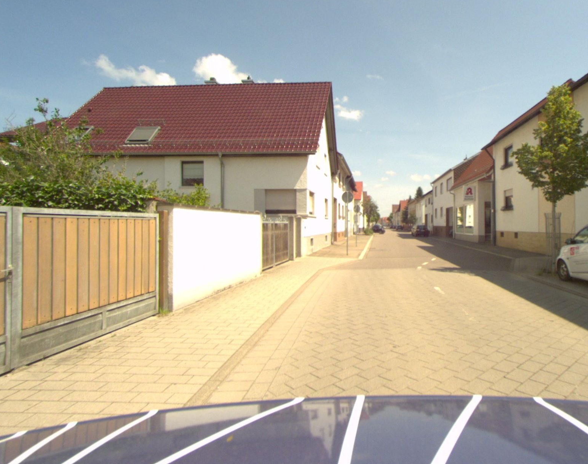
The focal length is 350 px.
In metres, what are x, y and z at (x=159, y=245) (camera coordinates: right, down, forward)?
(-2.08, 0.21, 6.21)

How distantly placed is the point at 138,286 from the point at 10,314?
1.81m

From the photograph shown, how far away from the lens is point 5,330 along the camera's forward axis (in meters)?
4.05

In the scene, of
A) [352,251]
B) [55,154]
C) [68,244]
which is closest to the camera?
[68,244]

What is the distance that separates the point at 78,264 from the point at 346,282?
6.37m

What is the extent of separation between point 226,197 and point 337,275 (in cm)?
860

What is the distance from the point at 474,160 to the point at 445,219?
8323mm

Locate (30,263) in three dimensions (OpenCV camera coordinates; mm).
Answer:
(-2684, 324, 4310)

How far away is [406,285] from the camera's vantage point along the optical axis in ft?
27.4

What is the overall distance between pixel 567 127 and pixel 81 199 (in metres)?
12.0

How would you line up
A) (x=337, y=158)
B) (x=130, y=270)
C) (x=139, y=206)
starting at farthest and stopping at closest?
(x=337, y=158)
(x=139, y=206)
(x=130, y=270)

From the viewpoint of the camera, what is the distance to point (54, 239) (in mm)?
4559

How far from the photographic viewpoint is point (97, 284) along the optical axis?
16.8ft

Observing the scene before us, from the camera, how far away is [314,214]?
18697 mm

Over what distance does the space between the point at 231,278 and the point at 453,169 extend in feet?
106

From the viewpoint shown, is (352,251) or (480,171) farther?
(480,171)

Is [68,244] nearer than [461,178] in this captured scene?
Yes

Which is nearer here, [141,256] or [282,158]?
[141,256]

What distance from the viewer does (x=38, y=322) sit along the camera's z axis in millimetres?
4405

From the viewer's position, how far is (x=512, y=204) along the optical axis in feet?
64.3

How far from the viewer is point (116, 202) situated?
6.11m

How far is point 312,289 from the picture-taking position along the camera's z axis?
895 cm

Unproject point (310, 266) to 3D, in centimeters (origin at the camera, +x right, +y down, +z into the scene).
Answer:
(81, 130, 1338)
